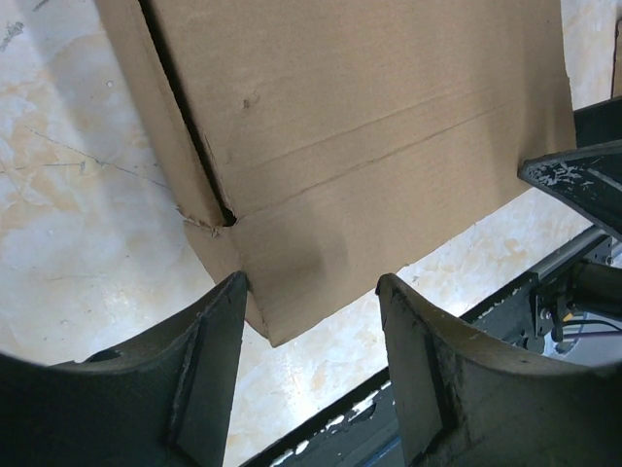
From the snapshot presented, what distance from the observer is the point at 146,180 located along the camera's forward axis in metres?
0.188

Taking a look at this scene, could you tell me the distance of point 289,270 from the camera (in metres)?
0.152

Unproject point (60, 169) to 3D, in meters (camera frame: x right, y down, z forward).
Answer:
(-0.114, -0.029, 0.167)

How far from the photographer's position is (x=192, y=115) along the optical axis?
12.8 cm

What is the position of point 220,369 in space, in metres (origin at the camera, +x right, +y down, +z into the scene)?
(-0.027, 0.038, 0.107)

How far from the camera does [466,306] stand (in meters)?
0.371

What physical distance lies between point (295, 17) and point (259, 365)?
200 mm

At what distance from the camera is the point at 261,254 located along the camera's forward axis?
0.145m

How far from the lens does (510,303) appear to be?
0.412 m

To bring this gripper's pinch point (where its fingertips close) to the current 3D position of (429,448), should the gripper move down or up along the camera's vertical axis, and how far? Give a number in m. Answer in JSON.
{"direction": "down", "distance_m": 0.030}

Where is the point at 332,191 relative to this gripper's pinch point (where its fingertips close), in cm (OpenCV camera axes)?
(0.6, -3.7, 1.0)

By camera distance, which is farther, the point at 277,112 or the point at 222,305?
the point at 277,112

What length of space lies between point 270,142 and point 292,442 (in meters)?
0.230

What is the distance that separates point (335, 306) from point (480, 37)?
0.163 m

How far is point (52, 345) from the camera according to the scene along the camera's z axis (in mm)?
178

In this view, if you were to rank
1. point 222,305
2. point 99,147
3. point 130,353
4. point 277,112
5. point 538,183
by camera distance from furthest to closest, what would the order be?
point 538,183, point 99,147, point 277,112, point 222,305, point 130,353

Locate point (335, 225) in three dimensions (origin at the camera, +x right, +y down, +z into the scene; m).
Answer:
(0.008, -0.004, 0.162)

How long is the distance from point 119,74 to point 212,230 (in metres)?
0.089

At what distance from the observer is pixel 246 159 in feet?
0.451

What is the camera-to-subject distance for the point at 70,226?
0.173 metres

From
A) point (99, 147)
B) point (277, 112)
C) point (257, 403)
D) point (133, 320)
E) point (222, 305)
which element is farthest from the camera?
point (257, 403)

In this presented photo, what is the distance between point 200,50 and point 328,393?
0.248m

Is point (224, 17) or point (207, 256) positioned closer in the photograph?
point (224, 17)

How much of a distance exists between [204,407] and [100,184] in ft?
0.426

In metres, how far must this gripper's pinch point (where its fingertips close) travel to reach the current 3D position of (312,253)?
0.014

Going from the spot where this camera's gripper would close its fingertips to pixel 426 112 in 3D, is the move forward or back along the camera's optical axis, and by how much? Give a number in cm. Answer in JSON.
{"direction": "forward", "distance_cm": 3.5}

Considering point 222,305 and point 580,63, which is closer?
point 222,305
